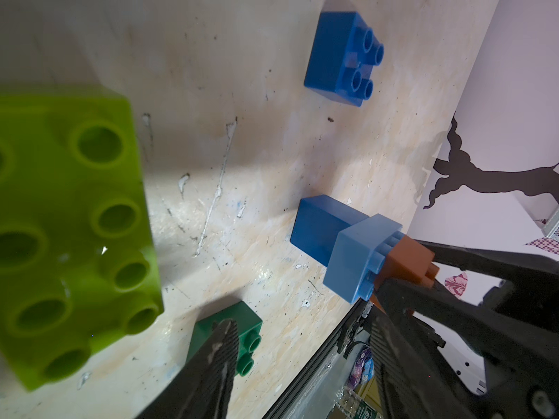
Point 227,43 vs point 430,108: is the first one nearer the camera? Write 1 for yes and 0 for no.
1
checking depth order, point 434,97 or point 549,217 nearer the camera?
point 434,97
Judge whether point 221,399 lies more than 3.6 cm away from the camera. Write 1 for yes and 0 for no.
1
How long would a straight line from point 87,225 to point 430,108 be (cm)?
40.2
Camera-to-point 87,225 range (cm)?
5.6
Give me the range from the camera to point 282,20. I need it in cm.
9.3
